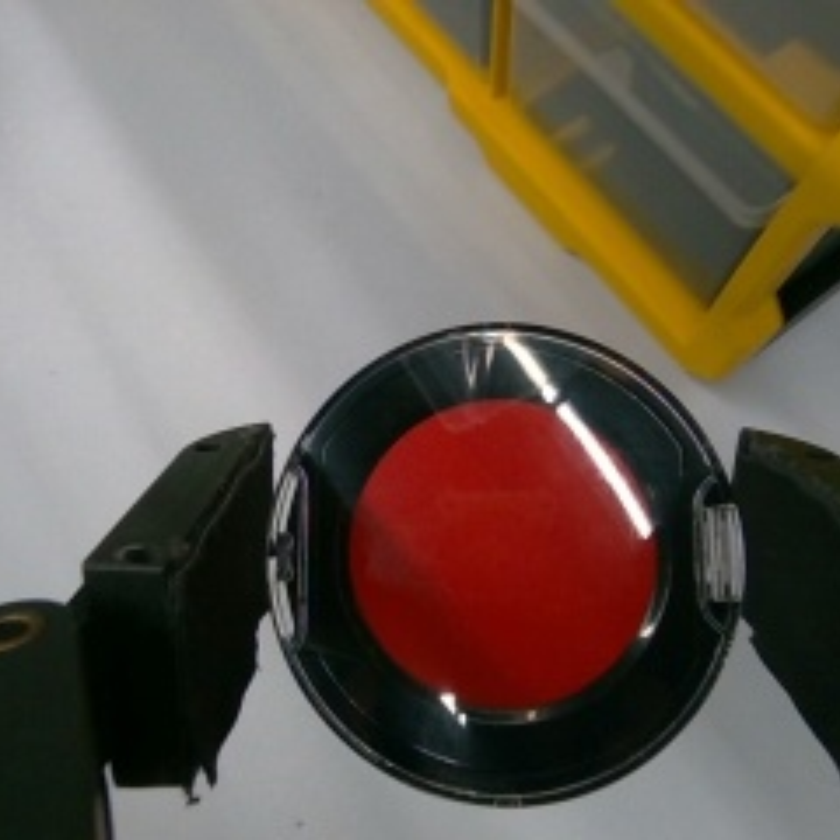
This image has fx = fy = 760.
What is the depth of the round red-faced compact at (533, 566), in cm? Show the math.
True span ≈ 5.1 cm
Opposite edges: (276, 550), (737, 579)
Span in pixels = √((737 − 276)² + (579 − 550)²) = 462 px
Distance = focal length × true span ÷ span in pixels = 760 × 5.1 ÷ 462 = 8.4 cm
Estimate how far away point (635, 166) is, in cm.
24.3
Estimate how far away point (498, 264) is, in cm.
29.6
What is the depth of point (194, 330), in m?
0.294
